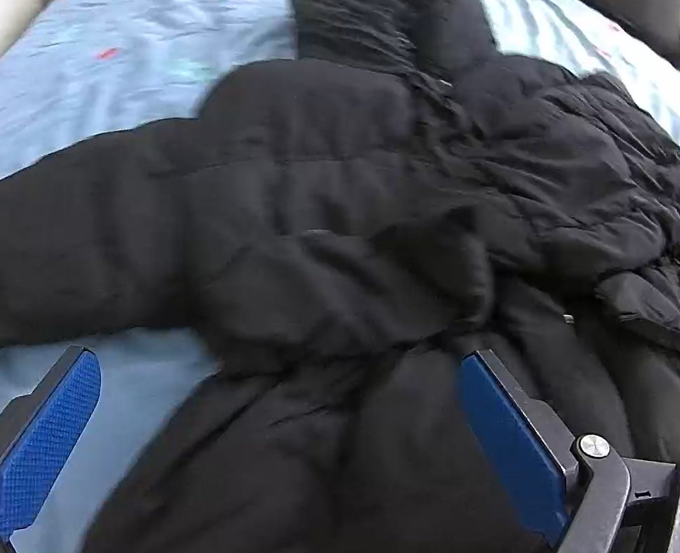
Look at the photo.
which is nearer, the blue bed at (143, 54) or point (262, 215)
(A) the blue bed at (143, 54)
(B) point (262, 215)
(B) point (262, 215)
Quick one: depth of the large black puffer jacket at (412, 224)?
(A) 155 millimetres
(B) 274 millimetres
(B) 274 millimetres
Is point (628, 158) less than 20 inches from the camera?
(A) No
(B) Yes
(B) Yes
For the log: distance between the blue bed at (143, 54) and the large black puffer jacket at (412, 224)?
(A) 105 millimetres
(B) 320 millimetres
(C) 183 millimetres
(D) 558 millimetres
(D) 558 millimetres
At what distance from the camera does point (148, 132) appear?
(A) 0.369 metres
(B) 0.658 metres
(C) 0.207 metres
(A) 0.369 metres
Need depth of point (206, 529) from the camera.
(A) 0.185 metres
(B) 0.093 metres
(A) 0.185 metres
